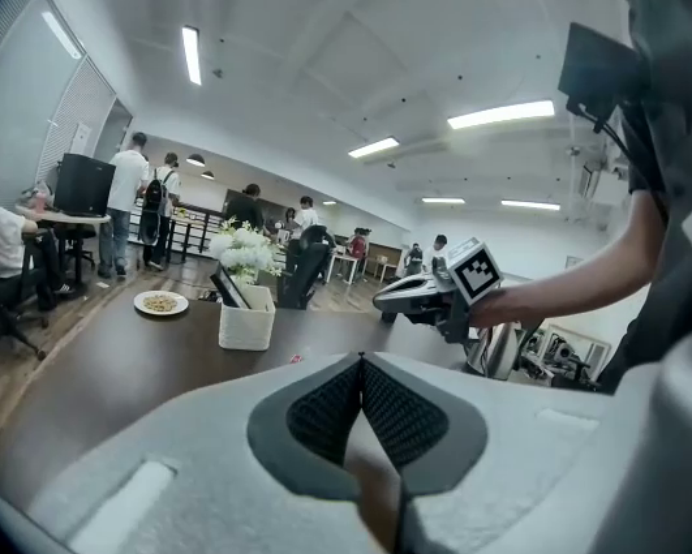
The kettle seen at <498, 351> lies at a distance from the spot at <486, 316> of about thirty-nine centimetres.
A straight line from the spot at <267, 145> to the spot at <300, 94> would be one hundred twenty-seven centimetres long.
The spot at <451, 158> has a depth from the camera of three hundred thirty-two centimetres.
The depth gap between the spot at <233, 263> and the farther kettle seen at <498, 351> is eight centimetres.
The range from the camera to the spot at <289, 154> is three hundred eighty-seven centimetres.
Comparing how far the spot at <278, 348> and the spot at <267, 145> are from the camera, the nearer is the spot at <278, 348>.
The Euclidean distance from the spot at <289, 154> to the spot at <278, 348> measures four hundred sixty centimetres.
